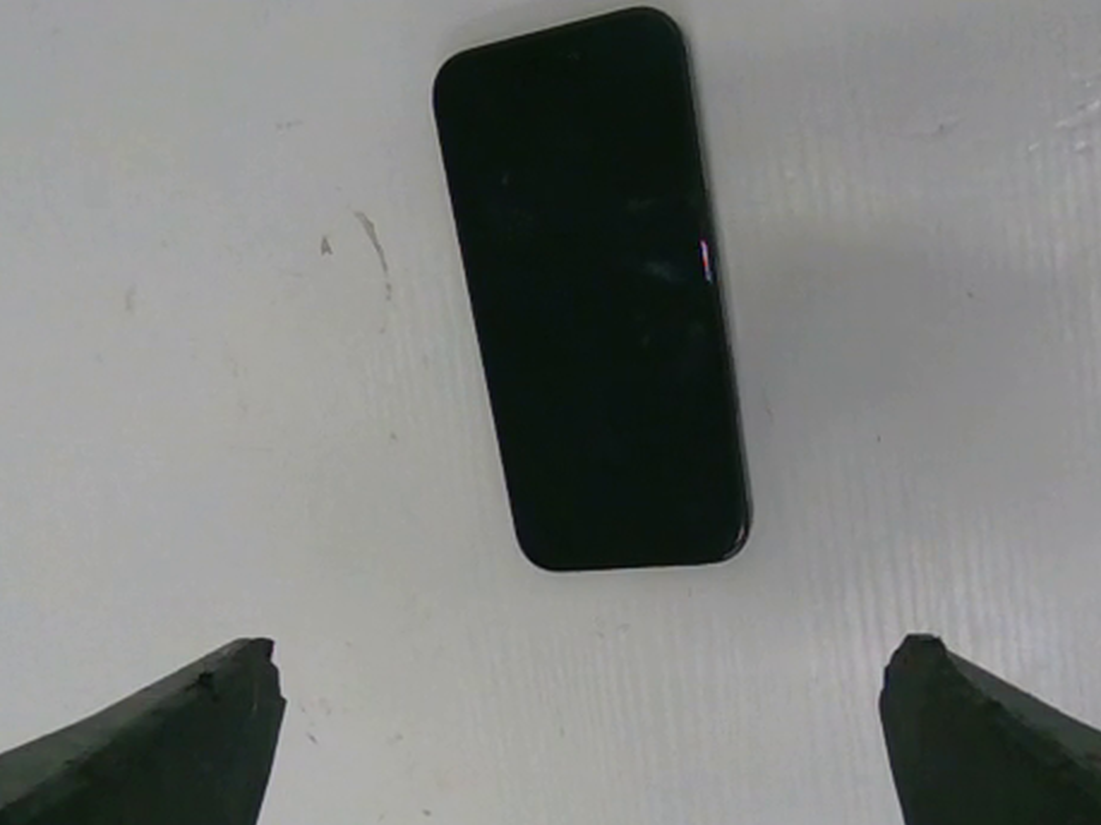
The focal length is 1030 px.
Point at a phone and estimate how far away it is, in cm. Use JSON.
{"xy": [567, 113], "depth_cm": 27.6}
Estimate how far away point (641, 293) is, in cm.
28.2
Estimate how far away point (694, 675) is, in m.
0.314
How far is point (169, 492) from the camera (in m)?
0.362
